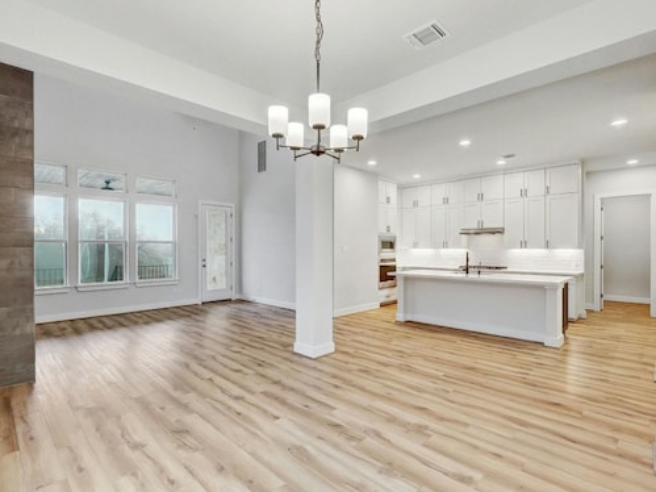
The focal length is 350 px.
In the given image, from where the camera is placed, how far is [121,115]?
701 centimetres

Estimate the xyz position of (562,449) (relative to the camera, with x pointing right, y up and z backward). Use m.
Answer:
(1.53, -1.33, -2.24)

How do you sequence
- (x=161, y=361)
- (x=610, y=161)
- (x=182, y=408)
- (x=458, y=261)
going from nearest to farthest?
(x=182, y=408) < (x=161, y=361) < (x=610, y=161) < (x=458, y=261)

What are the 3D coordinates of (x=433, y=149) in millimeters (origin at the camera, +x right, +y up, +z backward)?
(1708, 1561, -5674)

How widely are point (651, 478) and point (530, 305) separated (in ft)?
10.1

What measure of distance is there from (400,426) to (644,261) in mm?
8322

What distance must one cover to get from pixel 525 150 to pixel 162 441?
6.23 meters

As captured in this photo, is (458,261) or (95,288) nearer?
(95,288)

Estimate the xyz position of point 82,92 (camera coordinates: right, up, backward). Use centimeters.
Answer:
(-453, 282, -651)

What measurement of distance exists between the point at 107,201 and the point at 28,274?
12.6 feet

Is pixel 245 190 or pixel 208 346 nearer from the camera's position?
pixel 208 346

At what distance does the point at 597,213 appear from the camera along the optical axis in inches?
280

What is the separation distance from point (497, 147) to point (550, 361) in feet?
10.8

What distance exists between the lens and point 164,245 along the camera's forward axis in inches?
303

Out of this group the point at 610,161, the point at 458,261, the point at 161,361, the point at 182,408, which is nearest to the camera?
the point at 182,408

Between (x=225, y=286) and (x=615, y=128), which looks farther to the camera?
(x=225, y=286)

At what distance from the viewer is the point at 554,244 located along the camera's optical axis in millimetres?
6550

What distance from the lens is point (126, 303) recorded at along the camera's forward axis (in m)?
7.04

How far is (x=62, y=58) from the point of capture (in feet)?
8.22

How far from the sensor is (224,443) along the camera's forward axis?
2.34 m

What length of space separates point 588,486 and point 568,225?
5676 mm

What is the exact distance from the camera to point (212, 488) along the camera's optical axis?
1.90 m

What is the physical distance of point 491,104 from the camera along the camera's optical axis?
12.8ft
